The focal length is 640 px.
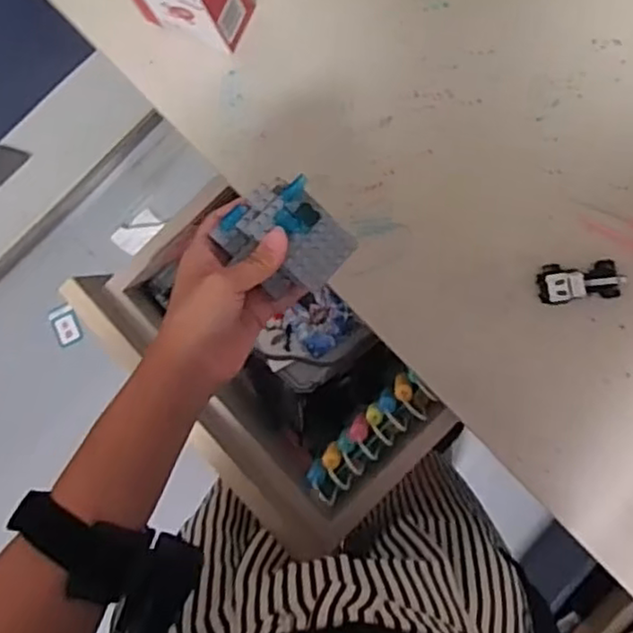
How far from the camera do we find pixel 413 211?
1.890 feet

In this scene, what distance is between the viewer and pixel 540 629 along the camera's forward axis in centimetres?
52.0

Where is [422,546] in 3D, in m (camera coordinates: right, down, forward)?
(0.100, 0.199, 0.635)

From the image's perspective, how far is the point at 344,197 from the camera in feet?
1.88

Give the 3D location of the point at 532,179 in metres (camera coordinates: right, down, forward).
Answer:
(0.197, -0.126, 0.558)

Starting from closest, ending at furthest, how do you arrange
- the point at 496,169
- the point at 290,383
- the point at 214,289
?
the point at 214,289, the point at 496,169, the point at 290,383

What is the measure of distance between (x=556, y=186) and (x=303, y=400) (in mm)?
342

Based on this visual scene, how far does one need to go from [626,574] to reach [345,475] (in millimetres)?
255

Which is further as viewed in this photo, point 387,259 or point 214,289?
point 387,259

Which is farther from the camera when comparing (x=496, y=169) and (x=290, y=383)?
(x=290, y=383)

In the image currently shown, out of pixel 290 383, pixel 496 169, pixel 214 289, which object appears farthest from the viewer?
pixel 290 383

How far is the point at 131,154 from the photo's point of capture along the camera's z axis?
4.519 feet

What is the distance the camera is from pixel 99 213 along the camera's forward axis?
138.3 cm

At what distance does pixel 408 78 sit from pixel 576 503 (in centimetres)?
40.1

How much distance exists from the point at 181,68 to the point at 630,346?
48.1cm

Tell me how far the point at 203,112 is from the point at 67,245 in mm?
897

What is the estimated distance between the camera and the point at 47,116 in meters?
1.08

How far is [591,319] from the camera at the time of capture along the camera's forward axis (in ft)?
1.83

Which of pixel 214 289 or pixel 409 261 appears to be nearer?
pixel 214 289

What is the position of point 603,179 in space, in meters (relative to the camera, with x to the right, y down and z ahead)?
(0.260, -0.124, 0.550)

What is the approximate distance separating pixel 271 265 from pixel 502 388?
26.7cm

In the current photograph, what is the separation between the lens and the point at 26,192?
1212 mm

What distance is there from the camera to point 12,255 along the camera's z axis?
1.37m
